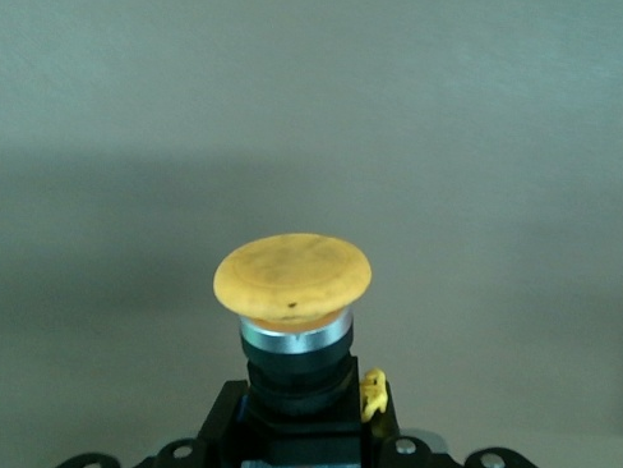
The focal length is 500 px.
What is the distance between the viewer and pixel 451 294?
37.4 cm

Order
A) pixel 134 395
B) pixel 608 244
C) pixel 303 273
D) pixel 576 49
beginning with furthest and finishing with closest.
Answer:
pixel 134 395, pixel 608 244, pixel 576 49, pixel 303 273

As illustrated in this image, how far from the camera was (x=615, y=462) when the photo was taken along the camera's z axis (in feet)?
1.284

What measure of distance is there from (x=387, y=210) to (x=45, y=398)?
0.328m

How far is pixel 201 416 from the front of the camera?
41.8cm

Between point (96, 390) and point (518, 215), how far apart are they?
1.206 feet

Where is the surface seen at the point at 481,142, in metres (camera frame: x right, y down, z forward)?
(0.122, -0.065, 0.346)

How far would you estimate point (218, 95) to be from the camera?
1.168ft

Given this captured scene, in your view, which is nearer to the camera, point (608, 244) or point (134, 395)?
point (608, 244)

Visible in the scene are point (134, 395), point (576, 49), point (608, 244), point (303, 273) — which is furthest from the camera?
point (134, 395)

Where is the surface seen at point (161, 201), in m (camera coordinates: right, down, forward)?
(-0.113, -0.025, 0.378)

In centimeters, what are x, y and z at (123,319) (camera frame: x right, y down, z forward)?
(-15.0, 6.8, 40.4)

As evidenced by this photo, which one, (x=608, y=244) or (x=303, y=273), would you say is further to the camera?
(x=608, y=244)

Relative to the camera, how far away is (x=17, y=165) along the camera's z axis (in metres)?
0.383

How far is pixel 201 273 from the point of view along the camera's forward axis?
389mm

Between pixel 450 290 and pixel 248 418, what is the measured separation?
0.269 meters

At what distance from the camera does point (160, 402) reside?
1.375 feet

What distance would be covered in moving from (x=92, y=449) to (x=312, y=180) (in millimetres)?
302

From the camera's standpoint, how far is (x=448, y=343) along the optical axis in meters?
0.383

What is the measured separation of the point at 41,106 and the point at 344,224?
0.239m

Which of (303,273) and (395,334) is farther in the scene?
(395,334)

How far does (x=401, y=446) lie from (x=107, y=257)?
332 millimetres

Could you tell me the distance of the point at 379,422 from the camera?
5.15 inches
